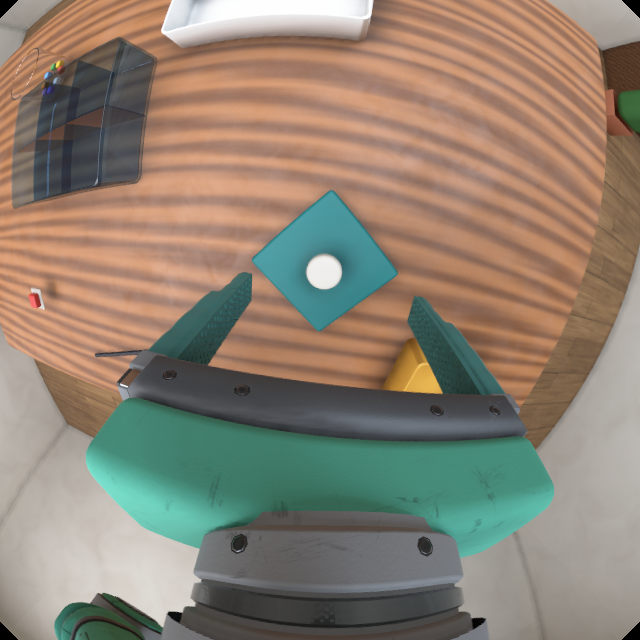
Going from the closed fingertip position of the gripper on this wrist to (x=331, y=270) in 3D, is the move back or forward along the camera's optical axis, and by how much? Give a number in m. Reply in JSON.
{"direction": "forward", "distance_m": 0.051}

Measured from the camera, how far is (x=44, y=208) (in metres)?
0.25

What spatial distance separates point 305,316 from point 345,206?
5.28 inches

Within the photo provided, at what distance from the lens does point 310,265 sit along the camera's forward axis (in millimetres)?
258

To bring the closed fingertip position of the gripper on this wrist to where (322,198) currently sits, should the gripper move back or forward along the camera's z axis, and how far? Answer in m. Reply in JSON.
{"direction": "forward", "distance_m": 0.045}

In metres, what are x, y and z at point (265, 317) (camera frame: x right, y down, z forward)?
(-0.068, -0.003, 0.326)

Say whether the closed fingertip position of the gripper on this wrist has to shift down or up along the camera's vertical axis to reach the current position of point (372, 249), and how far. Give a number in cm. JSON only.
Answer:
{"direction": "up", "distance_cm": 5.8}

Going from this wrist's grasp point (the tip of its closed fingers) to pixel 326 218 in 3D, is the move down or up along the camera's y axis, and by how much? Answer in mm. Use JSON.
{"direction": "up", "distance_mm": 88}

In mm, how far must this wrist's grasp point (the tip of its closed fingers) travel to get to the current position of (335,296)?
94

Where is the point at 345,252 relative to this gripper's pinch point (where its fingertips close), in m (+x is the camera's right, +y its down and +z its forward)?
(0.018, -0.055, 0.070)

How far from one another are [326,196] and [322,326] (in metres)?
0.15

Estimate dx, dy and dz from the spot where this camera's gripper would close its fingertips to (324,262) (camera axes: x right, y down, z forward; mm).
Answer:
(-5, -39, 48)

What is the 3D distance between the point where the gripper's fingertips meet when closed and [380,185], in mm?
142

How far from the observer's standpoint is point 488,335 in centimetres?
32.4

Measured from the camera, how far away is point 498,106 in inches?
7.40

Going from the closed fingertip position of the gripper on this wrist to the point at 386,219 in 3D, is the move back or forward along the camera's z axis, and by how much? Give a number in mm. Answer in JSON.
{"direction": "forward", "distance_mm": 59}

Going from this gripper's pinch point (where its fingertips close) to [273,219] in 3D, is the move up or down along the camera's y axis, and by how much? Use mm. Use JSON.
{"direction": "up", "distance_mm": 92}

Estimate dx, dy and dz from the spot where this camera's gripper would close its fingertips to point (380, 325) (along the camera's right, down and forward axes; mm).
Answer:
(65, 24, 117)

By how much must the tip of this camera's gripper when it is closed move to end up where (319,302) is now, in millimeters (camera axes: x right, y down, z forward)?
(-10, -2, 98)

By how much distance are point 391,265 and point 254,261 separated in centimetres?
15.2
